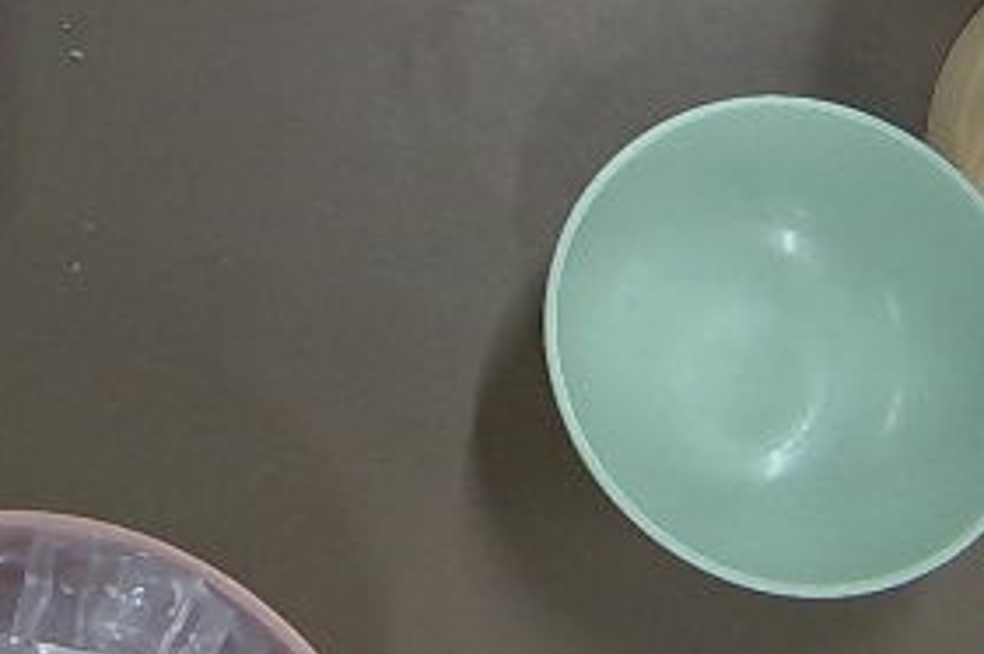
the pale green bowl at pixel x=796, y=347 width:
134 millimetres
